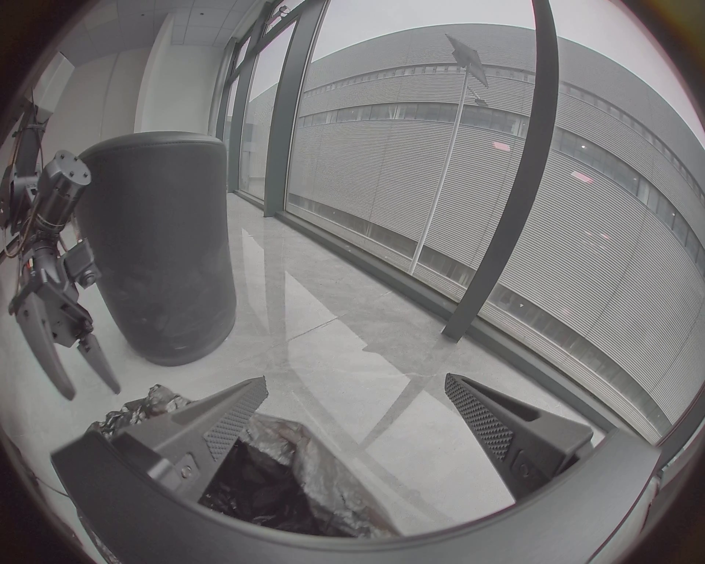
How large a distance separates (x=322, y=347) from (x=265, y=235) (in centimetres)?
77.7

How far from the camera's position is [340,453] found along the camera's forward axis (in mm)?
251

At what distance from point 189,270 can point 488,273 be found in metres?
0.639

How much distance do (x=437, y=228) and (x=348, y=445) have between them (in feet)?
2.071

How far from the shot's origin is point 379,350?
461 millimetres

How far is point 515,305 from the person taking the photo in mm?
461

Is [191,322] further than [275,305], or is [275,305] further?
[275,305]

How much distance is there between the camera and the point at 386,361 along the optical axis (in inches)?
17.14

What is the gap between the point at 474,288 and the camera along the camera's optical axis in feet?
1.510

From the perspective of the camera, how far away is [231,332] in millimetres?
416

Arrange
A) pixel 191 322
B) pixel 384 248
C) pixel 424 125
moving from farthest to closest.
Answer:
1. pixel 384 248
2. pixel 424 125
3. pixel 191 322

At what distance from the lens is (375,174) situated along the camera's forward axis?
0.700m

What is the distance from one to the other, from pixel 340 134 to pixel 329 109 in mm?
203

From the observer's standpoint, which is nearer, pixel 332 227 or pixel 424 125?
pixel 424 125

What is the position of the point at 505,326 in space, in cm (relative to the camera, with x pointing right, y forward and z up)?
(48.6, 49.7, -13.8)

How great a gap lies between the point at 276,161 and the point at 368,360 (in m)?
1.327

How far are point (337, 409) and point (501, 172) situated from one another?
0.704m

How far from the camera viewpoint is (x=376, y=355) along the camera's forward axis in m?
0.444

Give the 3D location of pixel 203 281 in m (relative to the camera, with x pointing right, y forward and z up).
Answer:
(-0.265, 0.287, 0.001)

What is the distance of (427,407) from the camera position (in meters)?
0.339

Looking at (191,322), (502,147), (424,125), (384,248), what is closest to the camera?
(191,322)

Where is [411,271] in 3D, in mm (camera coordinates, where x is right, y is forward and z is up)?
(226, 709, 43)

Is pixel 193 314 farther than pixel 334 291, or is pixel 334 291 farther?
pixel 334 291
